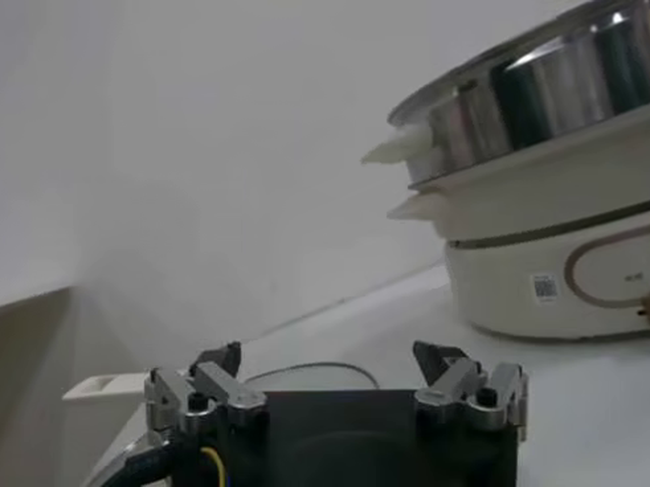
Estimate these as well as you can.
[request] Who's farther from the camera here, the surface at (x=283, y=381) or the surface at (x=80, y=305)?
[reply] the surface at (x=80, y=305)
[request] Please identify which of the surface at (x=478, y=187) and the surface at (x=331, y=163) is nearest the camera.
[reply] the surface at (x=478, y=187)
[request] Looking at this photo, what's the depth of the surface at (x=167, y=127)? No need to be exact.
[reply] about 70 centimeters
[request] From this vantage point, how far off is the surface at (x=411, y=20)? No need to be exact.
[reply] about 74 centimeters
[request] Roughly how far is the surface at (x=167, y=127) from the surface at (x=478, y=187) in the actual scene? No need to be exact.
[reply] about 54 centimeters
[request] What's the distance to the surface at (x=27, y=234) from the camera position? No need to be exact.
[reply] about 69 centimeters
[request] Distance of the surface at (x=283, y=381) relative to the surface at (x=27, y=234)? No need to be exact.
[reply] about 52 centimeters
